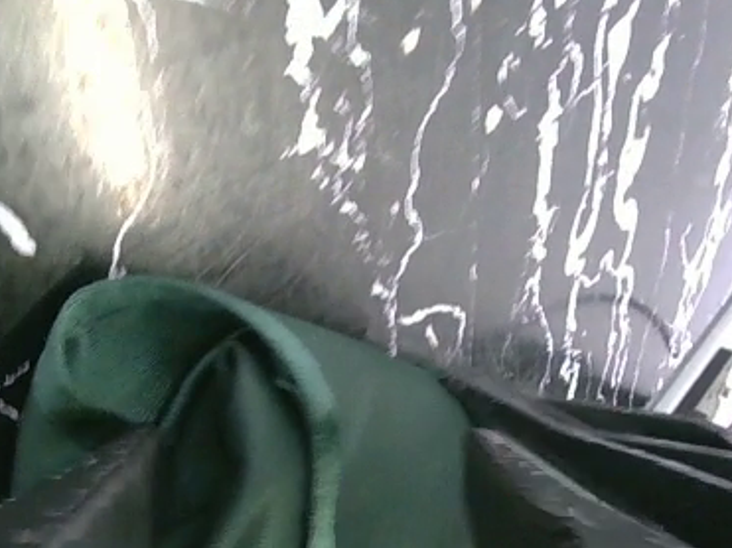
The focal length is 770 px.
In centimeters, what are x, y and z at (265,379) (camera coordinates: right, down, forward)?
(-1.9, 2.0, 14.3)

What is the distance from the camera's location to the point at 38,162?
0.383 ft

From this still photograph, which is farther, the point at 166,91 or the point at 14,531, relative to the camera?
the point at 166,91

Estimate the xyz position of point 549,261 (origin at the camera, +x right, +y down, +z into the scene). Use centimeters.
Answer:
(6.7, -0.4, 28.6)

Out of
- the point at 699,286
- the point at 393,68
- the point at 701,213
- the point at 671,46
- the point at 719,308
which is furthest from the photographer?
the point at 719,308

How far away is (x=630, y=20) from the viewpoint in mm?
275

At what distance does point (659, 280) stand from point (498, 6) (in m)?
0.249

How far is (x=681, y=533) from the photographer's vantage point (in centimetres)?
15.4

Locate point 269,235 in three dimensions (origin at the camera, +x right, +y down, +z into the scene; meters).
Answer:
(-0.021, -0.008, 0.163)

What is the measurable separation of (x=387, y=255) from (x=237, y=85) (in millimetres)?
70

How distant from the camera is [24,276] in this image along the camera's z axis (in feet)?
0.394

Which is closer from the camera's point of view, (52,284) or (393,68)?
(52,284)

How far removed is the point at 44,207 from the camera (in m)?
0.120

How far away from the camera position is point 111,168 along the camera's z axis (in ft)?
0.418

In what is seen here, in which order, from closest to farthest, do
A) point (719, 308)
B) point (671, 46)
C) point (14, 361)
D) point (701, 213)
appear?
1. point (14, 361)
2. point (671, 46)
3. point (701, 213)
4. point (719, 308)

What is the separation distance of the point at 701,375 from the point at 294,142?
48.5 cm

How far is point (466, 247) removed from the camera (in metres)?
0.232

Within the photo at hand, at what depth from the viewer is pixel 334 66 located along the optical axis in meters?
0.164

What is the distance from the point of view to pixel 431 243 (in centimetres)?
21.6

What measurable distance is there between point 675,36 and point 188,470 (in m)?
0.265

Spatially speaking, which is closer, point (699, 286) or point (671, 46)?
point (671, 46)

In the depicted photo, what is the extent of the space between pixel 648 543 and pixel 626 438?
0.109 meters

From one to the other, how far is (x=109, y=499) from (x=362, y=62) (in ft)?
0.351
